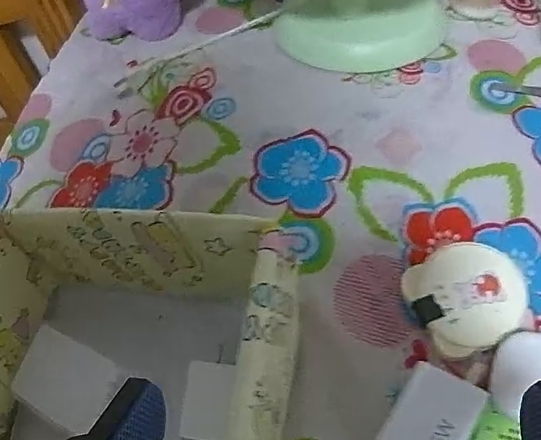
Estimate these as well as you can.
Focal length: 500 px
The distance from the camera to the yellow box at (257,394) is 206 millimetres.
Measured in 3D, the distance from the yellow box at (257,394) to the white charger at (432,423) is 103 millimetres.
As the crow flies, the surface at (532,125) to the surface at (15,426) is 461 millimetres.
From where the picture was taken, the white charger at (432,423) is about 240 millimetres away.
The surface at (4,354) is at a depth of 291 millimetres.
